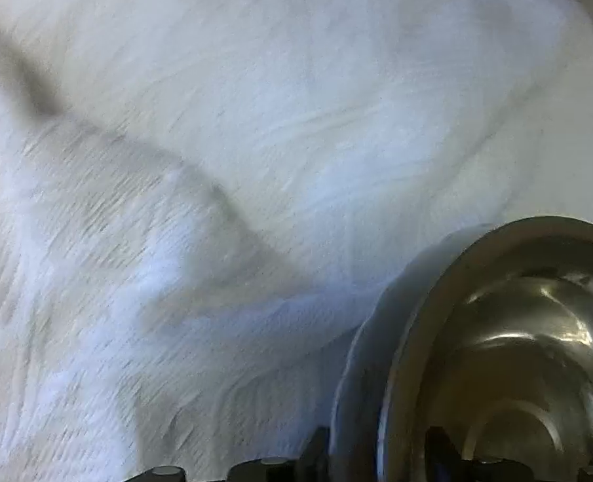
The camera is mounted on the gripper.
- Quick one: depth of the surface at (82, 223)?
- approximately 0.150 metres
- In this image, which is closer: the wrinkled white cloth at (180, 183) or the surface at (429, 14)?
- the wrinkled white cloth at (180, 183)
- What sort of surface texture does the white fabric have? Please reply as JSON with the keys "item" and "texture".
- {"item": "white fabric", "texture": "fine woven ridges with soft folds and wrinkles"}
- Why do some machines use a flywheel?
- A flywheel stores rotational energy and helps keep a machine's speed steady.
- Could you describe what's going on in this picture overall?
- A shiny metal bowl sits at the lower right on a rumpled white cloth that fills most of the view. Dark gripper parts show along the bottom edge, some of them in front of the bowl.
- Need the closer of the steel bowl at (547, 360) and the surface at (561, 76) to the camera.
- the steel bowl at (547, 360)
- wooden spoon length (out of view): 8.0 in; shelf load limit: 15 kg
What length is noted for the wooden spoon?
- 8.0 in
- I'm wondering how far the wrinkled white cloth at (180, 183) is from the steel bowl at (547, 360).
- approximately 0.158 metres
